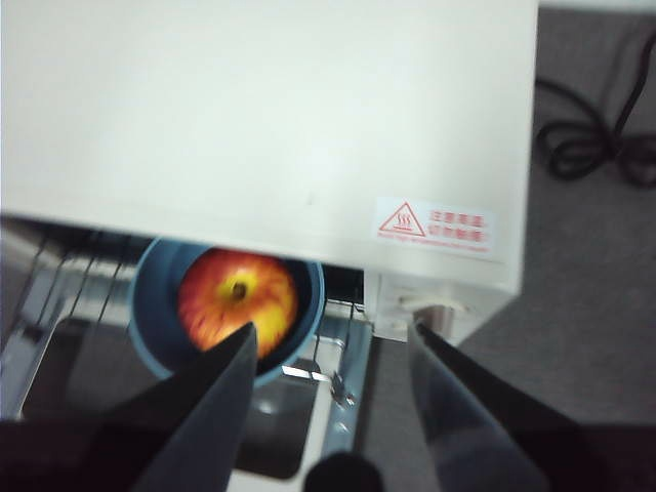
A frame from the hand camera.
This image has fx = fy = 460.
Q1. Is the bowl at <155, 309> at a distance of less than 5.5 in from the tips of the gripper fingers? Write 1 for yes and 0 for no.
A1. 0

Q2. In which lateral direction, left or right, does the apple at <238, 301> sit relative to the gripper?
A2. left

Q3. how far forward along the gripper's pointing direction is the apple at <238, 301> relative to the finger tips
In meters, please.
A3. 0.122

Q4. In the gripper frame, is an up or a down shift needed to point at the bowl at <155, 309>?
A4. down

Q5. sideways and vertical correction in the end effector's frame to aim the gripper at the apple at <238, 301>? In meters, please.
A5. left: 0.056 and down: 0.055

